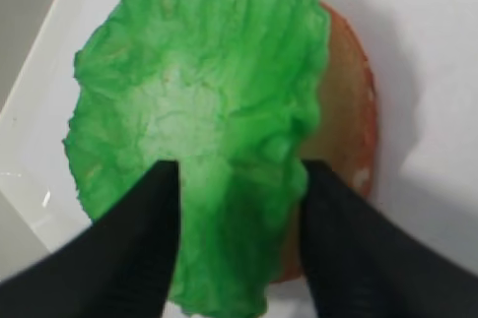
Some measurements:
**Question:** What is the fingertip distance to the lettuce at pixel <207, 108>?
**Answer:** About 23 mm

